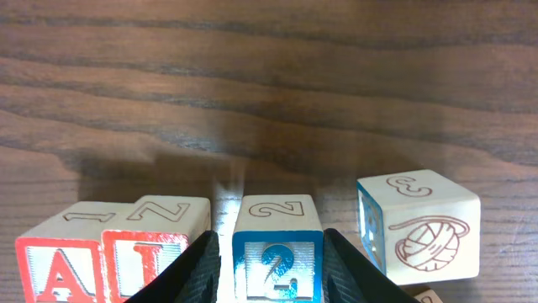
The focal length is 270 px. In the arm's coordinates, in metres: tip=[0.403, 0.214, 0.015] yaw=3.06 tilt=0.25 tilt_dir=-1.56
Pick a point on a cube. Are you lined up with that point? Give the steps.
Cube: pixel (277, 240)
Spot straight below the gripper: (265, 250)
Gap right in the image ≈ 0.004 m
Gap up in the image ≈ 0.008 m
Image right, in the arm's axes = (cos(yaw), sin(yaw)) = (cos(3.06), sin(3.06)) = (-0.997, 0.082)
Image up, in the arm's axes = (-sin(yaw), cos(yaw)) = (-0.082, -0.997)
Move = gap right × image right + gap up × image up = 0.004 × (-0.997, 0.082) + 0.008 × (-0.082, -0.997) = (-0.005, -0.008) m
New position = tip + move = (0.403, 0.214) + (-0.005, -0.008) = (0.398, 0.206) m
Distance to move = √((-0.005)² + (-0.008)²) = 0.009 m
Lined up (within 0.02 m)? 0.009 < 0.02, so yes
